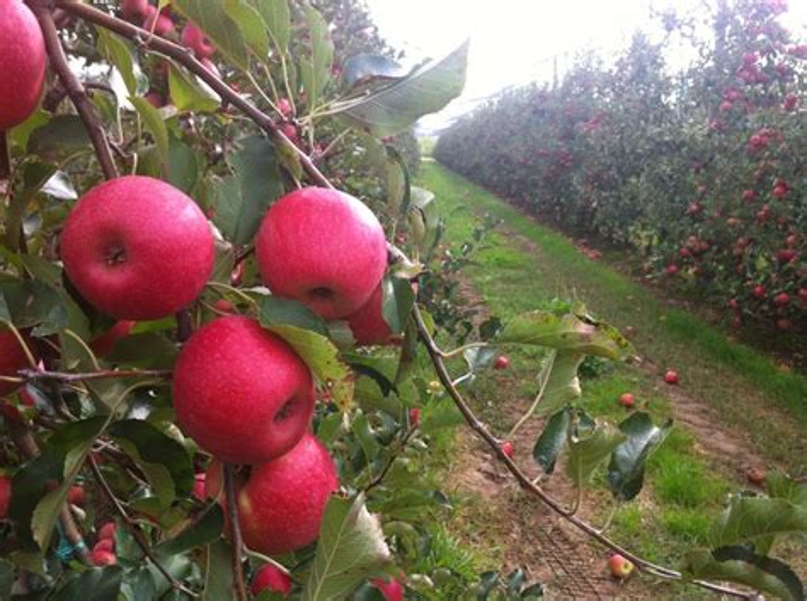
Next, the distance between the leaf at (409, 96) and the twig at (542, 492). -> 247 millimetres
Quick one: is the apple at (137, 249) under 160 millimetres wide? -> yes
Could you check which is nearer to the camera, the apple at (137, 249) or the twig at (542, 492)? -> the apple
